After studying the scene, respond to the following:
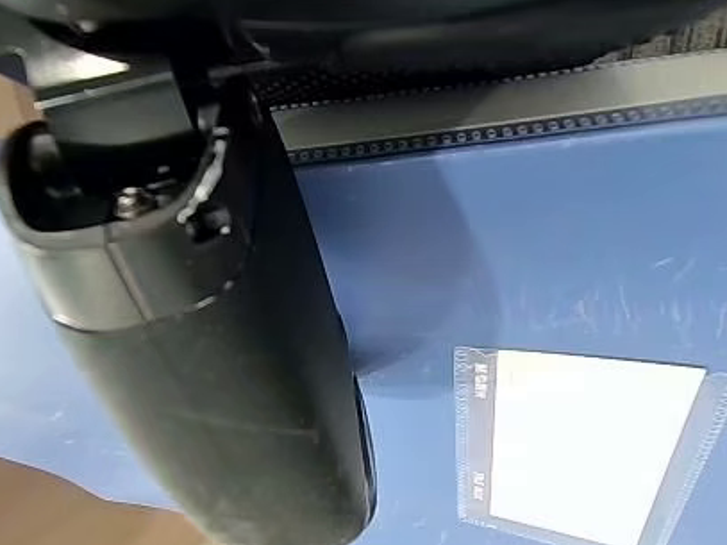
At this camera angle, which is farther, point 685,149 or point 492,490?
point 492,490

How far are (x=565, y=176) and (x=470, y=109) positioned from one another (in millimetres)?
20

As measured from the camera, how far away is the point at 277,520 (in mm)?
81

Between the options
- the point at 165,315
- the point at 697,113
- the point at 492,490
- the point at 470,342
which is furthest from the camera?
the point at 492,490

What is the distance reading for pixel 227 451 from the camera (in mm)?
71

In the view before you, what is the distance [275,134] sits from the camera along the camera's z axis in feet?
0.226

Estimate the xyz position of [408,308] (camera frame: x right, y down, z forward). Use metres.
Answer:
(0.009, 0.007, 0.110)

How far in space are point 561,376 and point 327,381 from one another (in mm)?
64

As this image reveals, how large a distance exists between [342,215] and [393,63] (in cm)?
3.9

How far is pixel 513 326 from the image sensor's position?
11.0 cm

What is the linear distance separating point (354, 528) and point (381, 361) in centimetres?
3.8

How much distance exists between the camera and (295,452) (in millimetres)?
75

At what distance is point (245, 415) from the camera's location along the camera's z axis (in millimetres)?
69

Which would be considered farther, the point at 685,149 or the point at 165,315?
the point at 685,149

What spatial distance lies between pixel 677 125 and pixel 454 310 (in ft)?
0.163

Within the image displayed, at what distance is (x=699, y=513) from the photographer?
0.141 meters

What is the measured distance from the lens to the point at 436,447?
141 millimetres

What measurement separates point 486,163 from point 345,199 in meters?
0.025

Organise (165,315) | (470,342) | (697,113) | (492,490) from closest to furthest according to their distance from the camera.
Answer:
(165,315) → (697,113) → (470,342) → (492,490)

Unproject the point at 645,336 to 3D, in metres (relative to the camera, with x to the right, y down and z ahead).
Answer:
(0.055, 0.012, 0.107)

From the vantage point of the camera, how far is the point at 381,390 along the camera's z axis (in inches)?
5.00

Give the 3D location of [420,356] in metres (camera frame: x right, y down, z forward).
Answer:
(0.012, 0.018, 0.118)

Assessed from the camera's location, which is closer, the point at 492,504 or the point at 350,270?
the point at 350,270
